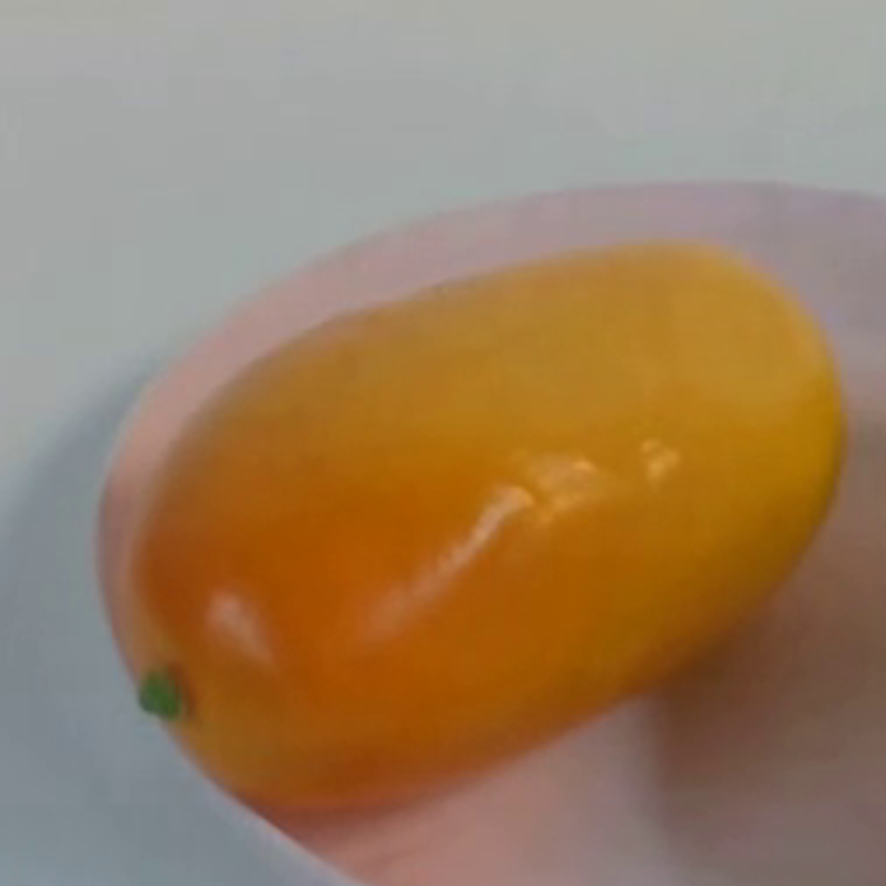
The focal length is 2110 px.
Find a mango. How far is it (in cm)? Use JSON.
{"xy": [492, 499], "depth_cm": 26.1}
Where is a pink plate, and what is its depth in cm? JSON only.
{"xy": [688, 873], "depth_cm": 28.3}
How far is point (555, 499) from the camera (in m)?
0.26
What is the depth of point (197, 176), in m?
0.43
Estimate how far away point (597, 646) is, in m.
0.27
